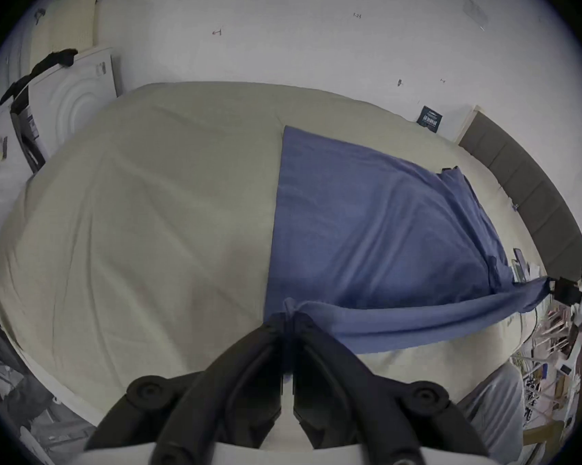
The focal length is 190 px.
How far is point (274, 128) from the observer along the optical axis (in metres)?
0.399

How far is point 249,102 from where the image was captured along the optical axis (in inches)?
19.38

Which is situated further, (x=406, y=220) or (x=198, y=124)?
(x=198, y=124)

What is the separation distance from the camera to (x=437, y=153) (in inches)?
22.80

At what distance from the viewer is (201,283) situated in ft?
0.601

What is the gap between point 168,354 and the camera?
0.441ft

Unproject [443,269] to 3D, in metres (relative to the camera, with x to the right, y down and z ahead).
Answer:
(0.242, 0.057, 0.241)

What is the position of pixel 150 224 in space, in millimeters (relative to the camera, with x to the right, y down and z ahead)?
(-182, -10, 209)

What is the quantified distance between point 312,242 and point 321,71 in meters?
0.980

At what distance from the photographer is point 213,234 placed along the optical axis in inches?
8.64

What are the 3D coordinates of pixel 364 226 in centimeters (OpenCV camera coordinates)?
(10.3, -0.8, 25.8)

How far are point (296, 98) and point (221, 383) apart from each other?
760 mm

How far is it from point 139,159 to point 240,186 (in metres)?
0.226

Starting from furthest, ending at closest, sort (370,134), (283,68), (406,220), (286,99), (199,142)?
(283,68) → (286,99) → (370,134) → (199,142) → (406,220)

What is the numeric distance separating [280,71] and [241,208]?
36.37 inches

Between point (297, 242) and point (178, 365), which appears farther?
point (297, 242)

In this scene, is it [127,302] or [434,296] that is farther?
[434,296]

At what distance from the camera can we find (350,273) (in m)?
0.215

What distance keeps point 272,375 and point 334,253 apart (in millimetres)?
170

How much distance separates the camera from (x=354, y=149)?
382 millimetres

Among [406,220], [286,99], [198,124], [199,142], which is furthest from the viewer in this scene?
[286,99]

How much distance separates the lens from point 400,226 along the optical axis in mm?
271

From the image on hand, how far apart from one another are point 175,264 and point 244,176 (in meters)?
0.165
